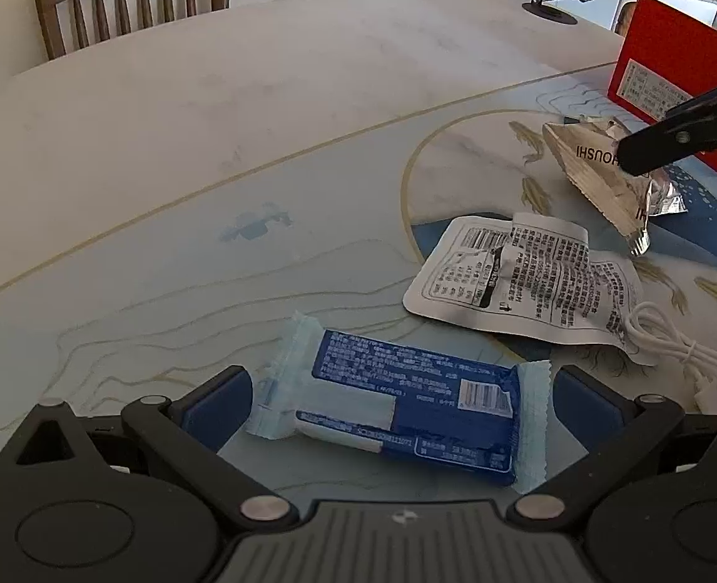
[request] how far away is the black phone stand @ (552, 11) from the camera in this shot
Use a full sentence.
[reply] The camera sees the black phone stand @ (552, 11) at a depth of 389 mm.
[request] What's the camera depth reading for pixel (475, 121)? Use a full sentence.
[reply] The distance from the camera to pixel (475, 121) is 232 mm.
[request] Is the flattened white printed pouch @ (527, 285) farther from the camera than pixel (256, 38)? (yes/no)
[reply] no
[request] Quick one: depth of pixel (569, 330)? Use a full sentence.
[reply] Pixel (569, 330) lies at roughly 143 mm from the camera.
